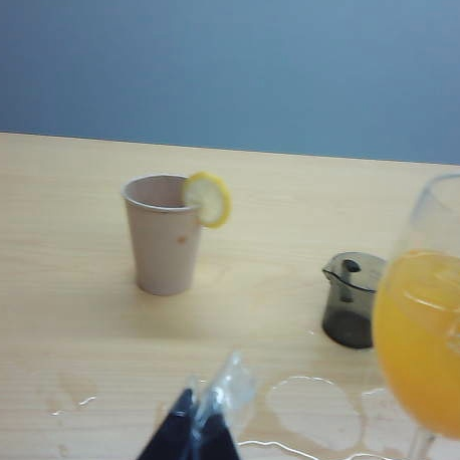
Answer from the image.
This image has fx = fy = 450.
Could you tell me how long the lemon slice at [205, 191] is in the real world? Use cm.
4.7 centimeters
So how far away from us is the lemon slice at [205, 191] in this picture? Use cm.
37.1 centimeters
